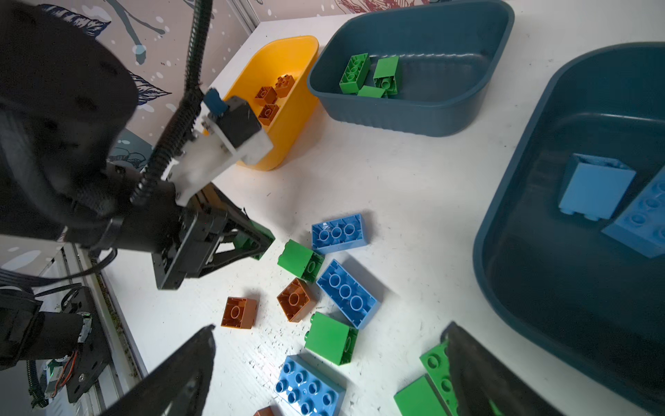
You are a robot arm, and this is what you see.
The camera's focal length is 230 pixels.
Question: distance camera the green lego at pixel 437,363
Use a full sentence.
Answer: The green lego at pixel 437,363 is at a depth of 18.8 cm.

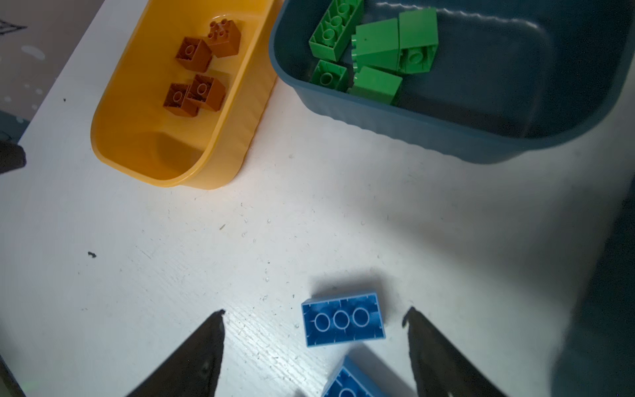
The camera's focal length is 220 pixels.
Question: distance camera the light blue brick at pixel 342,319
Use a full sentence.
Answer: The light blue brick at pixel 342,319 is at a depth of 18.4 cm.

